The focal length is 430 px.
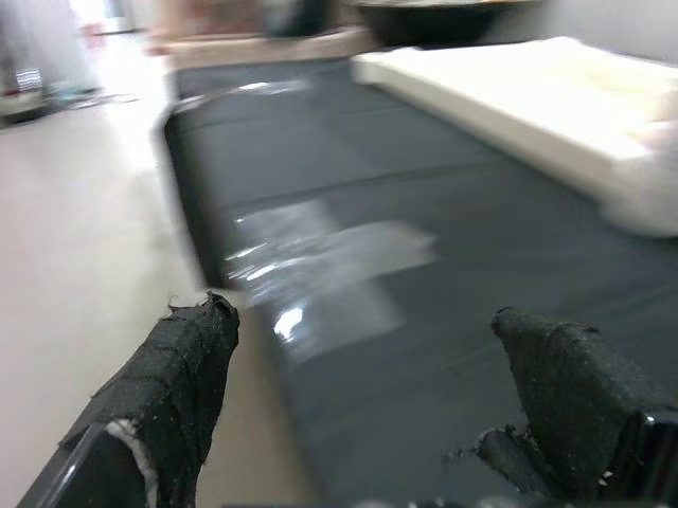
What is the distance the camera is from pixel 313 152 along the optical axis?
438 millimetres

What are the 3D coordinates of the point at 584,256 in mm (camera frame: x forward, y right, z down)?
(284, 157, 1)

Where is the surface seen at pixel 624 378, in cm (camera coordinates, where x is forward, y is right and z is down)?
(6.9, 4.4, 1.9)

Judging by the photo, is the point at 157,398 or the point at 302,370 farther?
the point at 302,370

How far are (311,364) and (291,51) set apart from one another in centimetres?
107.4

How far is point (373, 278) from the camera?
10.49 inches

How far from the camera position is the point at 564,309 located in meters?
0.240

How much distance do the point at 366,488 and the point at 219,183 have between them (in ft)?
0.970

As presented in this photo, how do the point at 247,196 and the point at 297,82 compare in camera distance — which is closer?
the point at 247,196

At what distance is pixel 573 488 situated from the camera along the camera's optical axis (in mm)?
75

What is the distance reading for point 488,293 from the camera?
0.831ft

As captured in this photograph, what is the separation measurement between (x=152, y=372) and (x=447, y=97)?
1.779ft

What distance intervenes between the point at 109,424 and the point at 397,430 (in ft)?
0.458

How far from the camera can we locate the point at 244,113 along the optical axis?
54.1 centimetres

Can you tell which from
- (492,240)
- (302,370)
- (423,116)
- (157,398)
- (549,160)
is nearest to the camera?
(157,398)

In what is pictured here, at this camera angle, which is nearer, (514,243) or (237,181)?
(514,243)

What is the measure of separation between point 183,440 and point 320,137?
0.434 meters

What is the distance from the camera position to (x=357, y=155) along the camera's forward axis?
1.430 ft

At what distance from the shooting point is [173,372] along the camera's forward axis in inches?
2.77

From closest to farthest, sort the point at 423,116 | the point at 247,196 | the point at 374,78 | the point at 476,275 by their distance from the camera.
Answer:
the point at 476,275 → the point at 247,196 → the point at 423,116 → the point at 374,78

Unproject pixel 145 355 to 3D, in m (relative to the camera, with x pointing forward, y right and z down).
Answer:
(0.074, -0.034, 0.017)

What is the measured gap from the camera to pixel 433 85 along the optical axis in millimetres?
563
